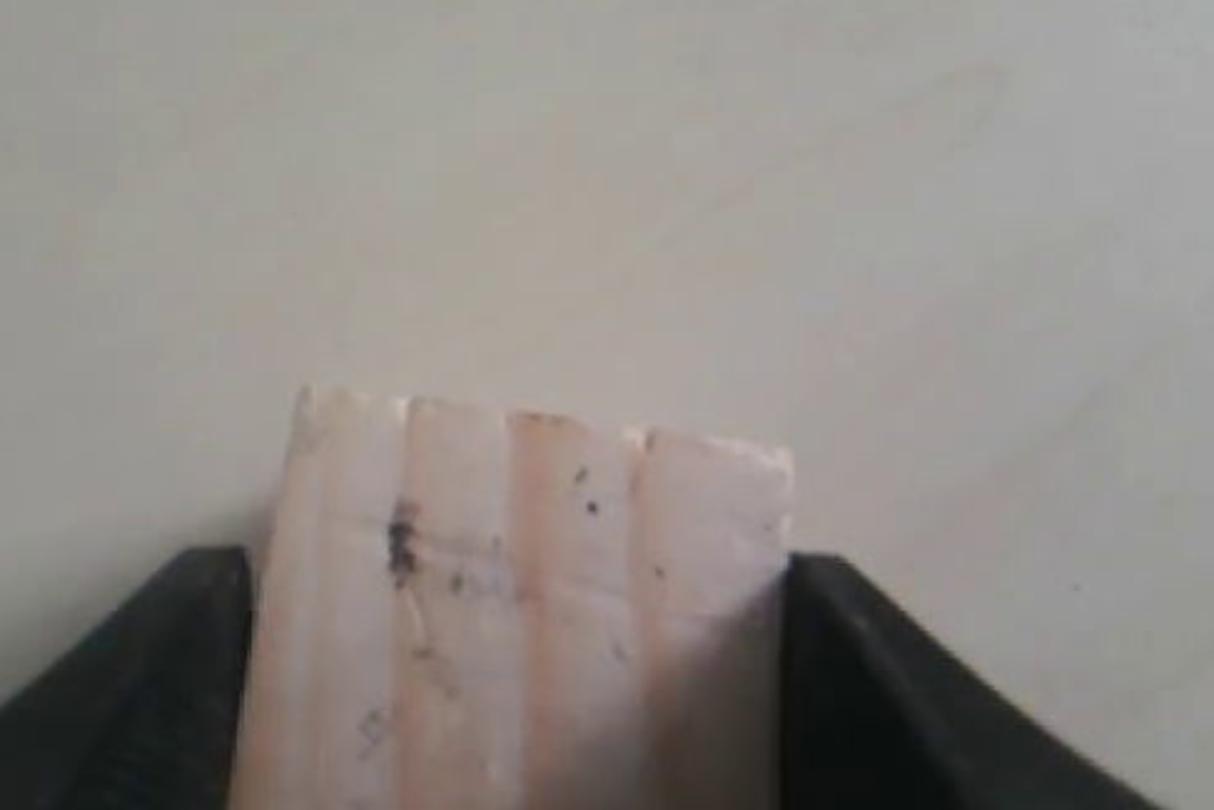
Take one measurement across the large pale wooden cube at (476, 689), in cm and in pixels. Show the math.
Actual span: about 4.7 cm
Edge pixels: (251, 664), (773, 723)
Span in the image = sqrt((773 - 251)^2 + (723 - 664)^2) = 525 px
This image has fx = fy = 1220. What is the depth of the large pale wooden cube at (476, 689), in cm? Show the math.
Distance from the camera = focal length * actual span / span in the image = 1220 * 4.7 / 525 = 10.9 cm
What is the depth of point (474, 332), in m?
0.17
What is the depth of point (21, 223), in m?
0.17
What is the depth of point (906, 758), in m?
0.09
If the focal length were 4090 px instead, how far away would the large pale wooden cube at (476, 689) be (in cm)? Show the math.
Distance from the camera = focal length * actual span / span in the image = 4090 * 4.7 / 525 = 36.6 cm
